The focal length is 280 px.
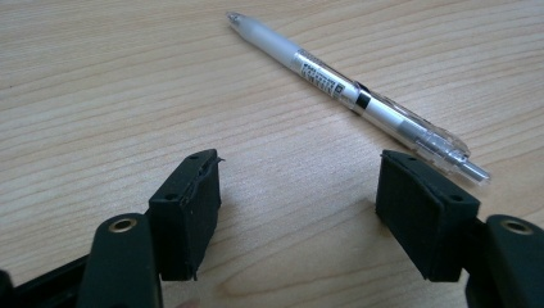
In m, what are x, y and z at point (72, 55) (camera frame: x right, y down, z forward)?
(-0.108, -0.053, 0.149)

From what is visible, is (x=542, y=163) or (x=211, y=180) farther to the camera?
(x=542, y=163)

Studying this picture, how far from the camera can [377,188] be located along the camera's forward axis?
10.2cm

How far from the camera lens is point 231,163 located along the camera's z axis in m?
0.116

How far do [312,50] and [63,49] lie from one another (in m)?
0.137

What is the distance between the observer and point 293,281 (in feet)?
0.309

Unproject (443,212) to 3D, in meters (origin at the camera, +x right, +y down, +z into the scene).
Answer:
(0.040, 0.014, 0.064)

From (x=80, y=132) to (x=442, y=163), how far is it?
15.6 cm

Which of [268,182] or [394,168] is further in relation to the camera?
[268,182]

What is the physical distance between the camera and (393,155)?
87 millimetres

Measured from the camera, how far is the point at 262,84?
0.138 metres

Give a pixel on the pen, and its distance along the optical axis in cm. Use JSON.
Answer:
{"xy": [347, 90], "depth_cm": 12.5}

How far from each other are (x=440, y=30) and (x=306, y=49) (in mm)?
81

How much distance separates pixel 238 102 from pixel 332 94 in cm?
4.5

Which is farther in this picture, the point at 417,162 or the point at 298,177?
the point at 298,177

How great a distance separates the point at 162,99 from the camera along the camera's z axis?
0.438 feet

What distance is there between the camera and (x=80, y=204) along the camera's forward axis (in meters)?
0.107

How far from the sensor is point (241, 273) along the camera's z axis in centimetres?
9.5
